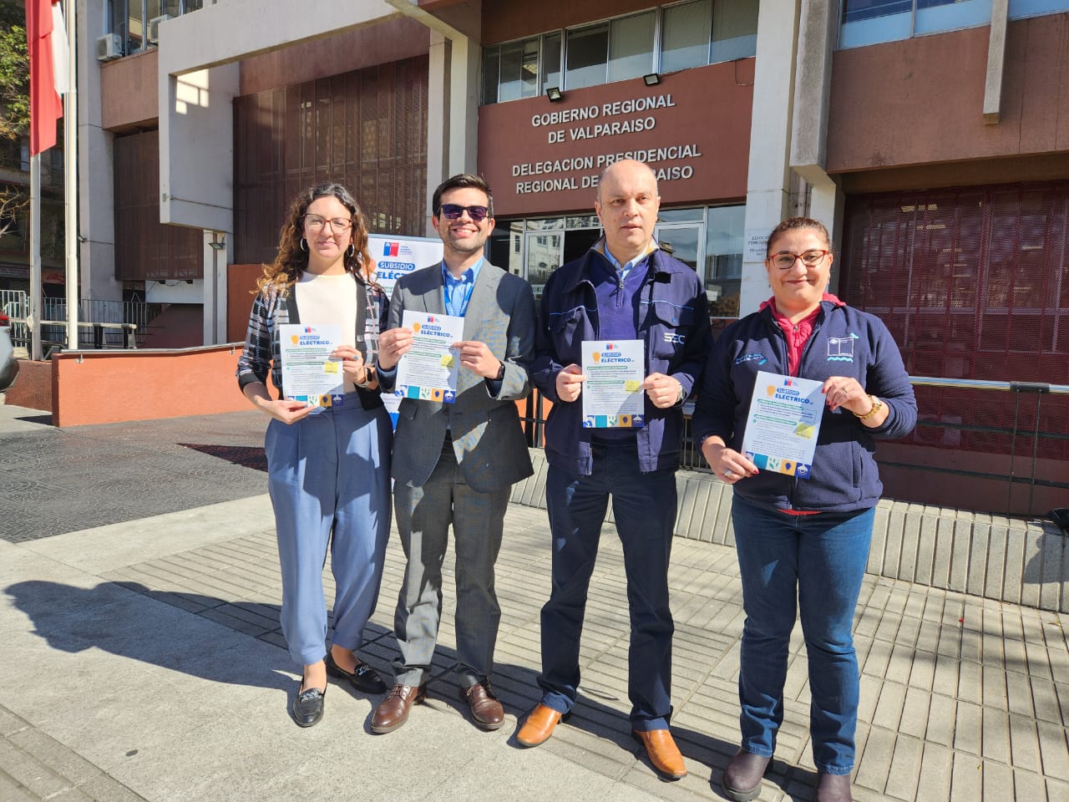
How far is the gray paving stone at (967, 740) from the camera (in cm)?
302.0
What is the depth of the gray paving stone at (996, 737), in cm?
297.9
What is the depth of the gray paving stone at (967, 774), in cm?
267.0
